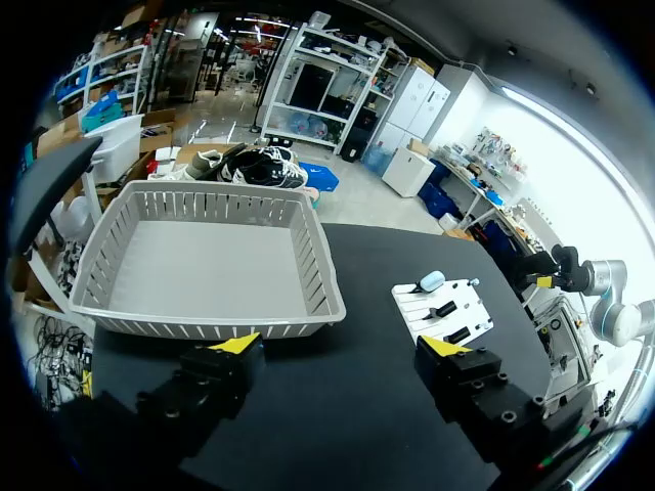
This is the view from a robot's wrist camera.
Question: What's the camera-distance offset of the surface at (320, 139) beyond the surface at (365, 217)? Answer in metres. Leave out the unit.
Answer: 0.80

Question: Find the distance between the surface at (171, 271) and the camera. Answer in metres. Leave out the unit.
Answer: 0.25

Question: Is the surface at (178, 220) less than 0.52 m out from the lens?
Answer: yes

Question: Give me the depth of the surface at (360, 160). Answer in metres. Leave out the unit.
Answer: 3.24

Question: So how far away from us is the surface at (496, 321) in this picture? Answer in metres. Leave out the unit.
Answer: 0.48

Question: The surface at (405, 123) is how far from the camera? Answer in metres. Leave out the unit.
Answer: 2.80

